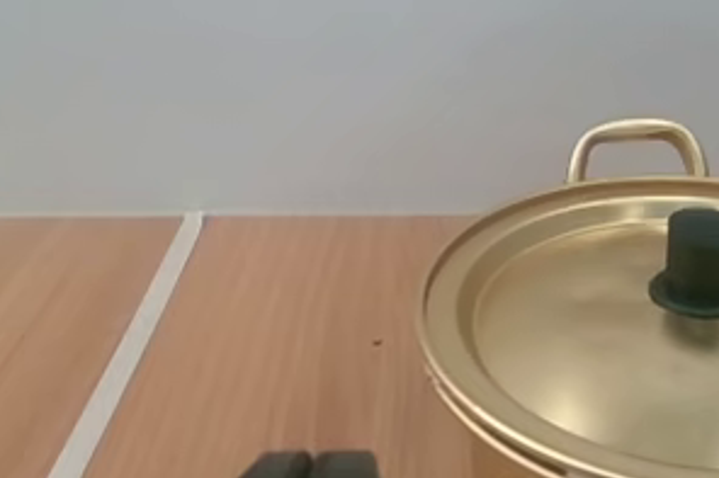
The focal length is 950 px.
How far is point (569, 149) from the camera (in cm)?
47.8
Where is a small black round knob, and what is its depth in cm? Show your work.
Location: (708, 241)
Edges: (695, 316), (703, 209)
Size in pixels = √((703 - 695)² + (316 - 209)²) = 107 px
True size ≈ 3.1 cm
Depth = focal length × true size / size in pixels = 950 × 3.1 / 107 = 27.5 cm
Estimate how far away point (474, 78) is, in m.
0.462
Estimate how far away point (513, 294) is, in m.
0.302
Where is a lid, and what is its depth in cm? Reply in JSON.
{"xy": [674, 333], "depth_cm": 26.9}
